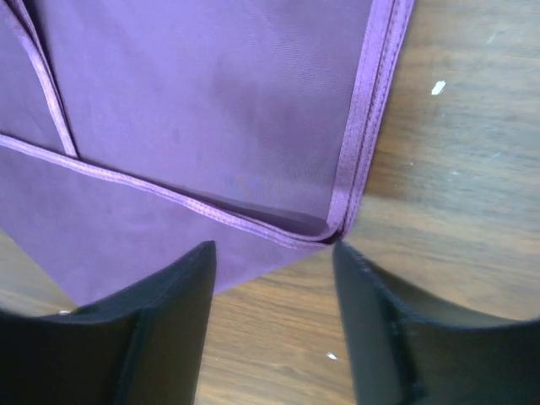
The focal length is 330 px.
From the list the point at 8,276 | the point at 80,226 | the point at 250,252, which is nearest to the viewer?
the point at 250,252

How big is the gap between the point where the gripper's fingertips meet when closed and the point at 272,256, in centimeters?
6.7

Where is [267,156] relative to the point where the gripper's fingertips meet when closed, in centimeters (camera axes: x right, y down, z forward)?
(-0.4, -4.6, 3.1)

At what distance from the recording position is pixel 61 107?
20.5 cm

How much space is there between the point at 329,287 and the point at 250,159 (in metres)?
0.096

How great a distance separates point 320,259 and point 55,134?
0.193 m

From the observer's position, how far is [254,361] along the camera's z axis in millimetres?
277

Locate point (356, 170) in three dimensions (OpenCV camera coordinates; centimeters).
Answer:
(4.0, -1.9, 16.9)

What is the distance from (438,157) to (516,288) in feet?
0.284

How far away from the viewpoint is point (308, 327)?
0.781 feet

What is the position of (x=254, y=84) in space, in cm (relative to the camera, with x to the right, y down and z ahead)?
(-1.1, -6.0, 16.3)

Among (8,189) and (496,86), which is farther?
(8,189)

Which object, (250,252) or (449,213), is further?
(250,252)

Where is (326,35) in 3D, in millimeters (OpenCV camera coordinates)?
(21, -75, 143)

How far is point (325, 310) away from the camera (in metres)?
0.224

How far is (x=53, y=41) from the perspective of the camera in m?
0.184

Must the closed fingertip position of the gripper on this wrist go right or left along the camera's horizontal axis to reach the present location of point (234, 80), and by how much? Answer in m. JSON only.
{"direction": "left", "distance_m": 0.020}

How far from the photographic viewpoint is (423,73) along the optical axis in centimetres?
13.9

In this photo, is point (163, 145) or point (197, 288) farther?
point (163, 145)

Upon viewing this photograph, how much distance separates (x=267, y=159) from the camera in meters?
0.181

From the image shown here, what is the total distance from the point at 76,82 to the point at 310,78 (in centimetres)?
14.0

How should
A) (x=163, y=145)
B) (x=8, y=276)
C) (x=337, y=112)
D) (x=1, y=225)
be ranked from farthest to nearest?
1. (x=8, y=276)
2. (x=1, y=225)
3. (x=163, y=145)
4. (x=337, y=112)

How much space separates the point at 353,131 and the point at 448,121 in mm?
42

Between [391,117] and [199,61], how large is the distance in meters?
0.098

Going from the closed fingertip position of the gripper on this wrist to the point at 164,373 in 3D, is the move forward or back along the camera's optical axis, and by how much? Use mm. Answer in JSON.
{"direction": "back", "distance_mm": 67}

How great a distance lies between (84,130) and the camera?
0.210 m

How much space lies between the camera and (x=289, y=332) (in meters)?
0.246
